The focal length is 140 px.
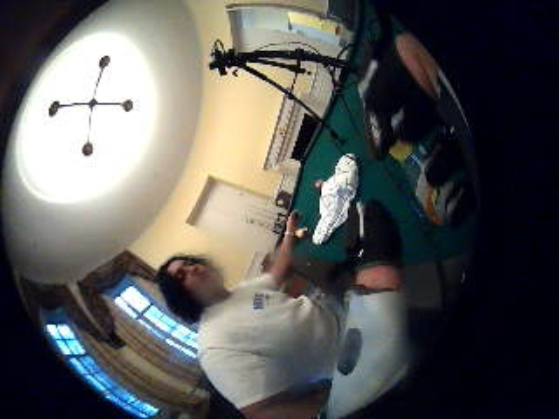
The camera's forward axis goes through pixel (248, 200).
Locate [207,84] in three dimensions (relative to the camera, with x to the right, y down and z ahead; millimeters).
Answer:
(-1217, -3482, 3138)

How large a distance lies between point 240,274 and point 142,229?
2.683 metres

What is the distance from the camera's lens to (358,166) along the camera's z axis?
0.441 m

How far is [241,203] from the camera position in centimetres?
368.4

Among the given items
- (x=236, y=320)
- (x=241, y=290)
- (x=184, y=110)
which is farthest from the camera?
(x=184, y=110)

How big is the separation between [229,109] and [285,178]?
8.194 feet

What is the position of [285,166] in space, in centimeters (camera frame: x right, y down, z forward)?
(99.7, -89.0, 342.5)

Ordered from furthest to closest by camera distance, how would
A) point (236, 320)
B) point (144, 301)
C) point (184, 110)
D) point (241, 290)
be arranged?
point (184, 110)
point (144, 301)
point (241, 290)
point (236, 320)

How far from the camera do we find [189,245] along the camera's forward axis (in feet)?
9.601

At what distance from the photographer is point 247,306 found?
1.423 feet

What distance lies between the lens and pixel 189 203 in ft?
11.804

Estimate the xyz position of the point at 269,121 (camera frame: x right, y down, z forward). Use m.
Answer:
(0.579, -2.069, 3.184)

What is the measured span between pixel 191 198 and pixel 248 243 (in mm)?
2051

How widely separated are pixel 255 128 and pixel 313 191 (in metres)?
3.017

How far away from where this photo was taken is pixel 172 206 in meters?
3.481

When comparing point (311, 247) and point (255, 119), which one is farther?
point (255, 119)

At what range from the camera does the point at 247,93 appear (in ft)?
9.926

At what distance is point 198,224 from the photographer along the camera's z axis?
10.884 ft

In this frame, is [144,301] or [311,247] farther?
[144,301]

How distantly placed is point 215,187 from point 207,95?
2847 millimetres

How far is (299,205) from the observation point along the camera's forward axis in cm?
124.0

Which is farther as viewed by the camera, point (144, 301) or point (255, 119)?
point (255, 119)

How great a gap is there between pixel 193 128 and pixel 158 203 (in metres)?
2.448
